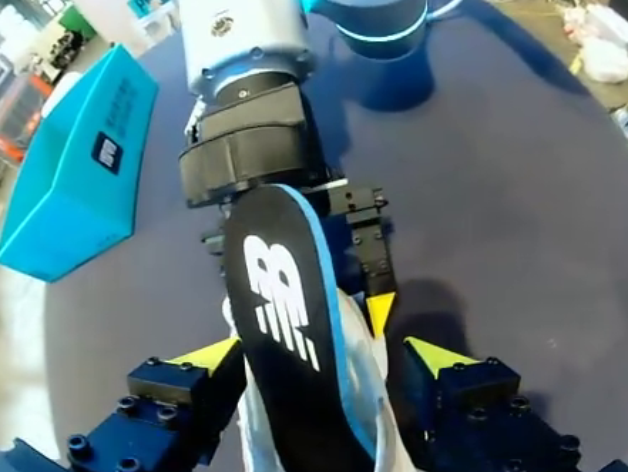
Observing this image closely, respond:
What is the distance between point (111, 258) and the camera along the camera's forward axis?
0.37 metres

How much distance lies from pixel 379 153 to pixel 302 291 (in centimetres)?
21.3

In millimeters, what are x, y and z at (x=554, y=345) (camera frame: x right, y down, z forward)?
(190, 90, 171)

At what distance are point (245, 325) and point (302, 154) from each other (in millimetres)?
87

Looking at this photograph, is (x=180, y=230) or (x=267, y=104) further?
(x=180, y=230)

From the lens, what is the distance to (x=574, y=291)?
17.8 centimetres

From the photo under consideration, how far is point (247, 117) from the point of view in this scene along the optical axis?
16.6 cm

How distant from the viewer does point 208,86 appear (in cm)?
17.4

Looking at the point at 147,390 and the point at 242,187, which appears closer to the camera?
the point at 147,390

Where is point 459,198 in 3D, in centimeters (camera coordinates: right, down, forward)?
(12.8, -3.2, 24.3)

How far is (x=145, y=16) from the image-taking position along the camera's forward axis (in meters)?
1.16

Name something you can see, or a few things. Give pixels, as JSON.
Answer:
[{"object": "insole", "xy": [292, 350]}]

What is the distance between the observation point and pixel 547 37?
3.692 ft

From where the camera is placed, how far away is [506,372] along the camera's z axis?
0.07 m

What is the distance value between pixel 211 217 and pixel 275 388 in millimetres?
239

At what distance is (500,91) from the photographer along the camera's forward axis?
266mm

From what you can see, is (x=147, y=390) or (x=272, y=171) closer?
(x=147, y=390)

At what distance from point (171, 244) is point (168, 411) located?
0.982ft
